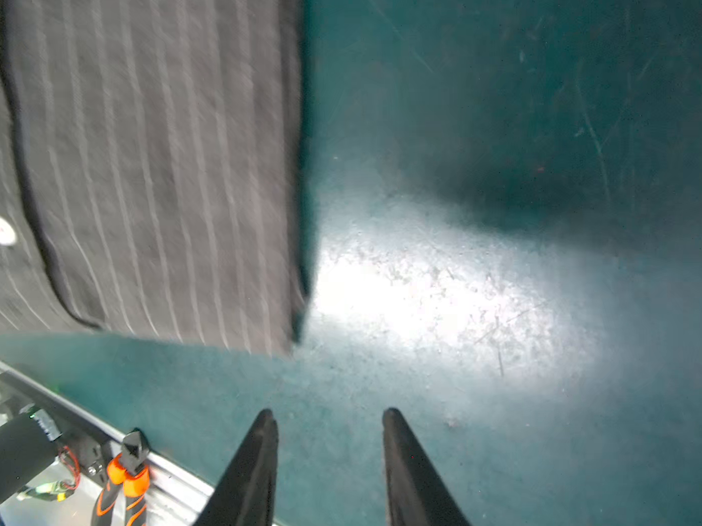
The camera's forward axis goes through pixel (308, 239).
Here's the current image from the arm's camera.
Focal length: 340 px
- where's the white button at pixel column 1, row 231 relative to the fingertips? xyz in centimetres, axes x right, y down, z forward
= [-16.5, -5.3, 8.3]
